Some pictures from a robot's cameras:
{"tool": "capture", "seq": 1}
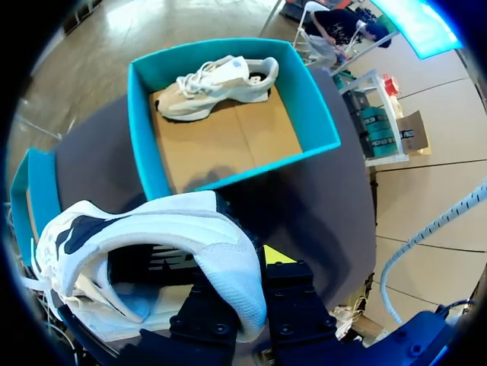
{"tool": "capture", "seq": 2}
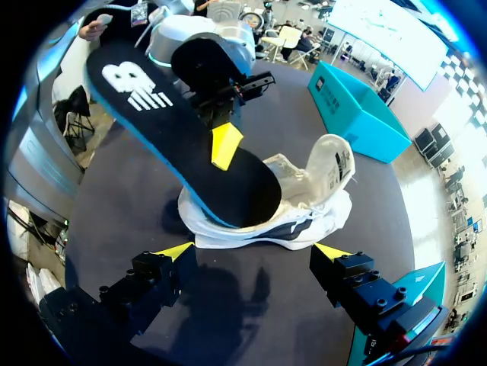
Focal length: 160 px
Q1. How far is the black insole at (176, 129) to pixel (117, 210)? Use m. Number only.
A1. 0.244

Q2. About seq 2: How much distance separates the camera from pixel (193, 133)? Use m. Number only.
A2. 0.119

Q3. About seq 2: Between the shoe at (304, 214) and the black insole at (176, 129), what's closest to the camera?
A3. black insole

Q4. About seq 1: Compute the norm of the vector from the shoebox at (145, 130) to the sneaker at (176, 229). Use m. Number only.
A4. 0.266

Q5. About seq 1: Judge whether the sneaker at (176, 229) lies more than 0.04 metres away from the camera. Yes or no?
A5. yes

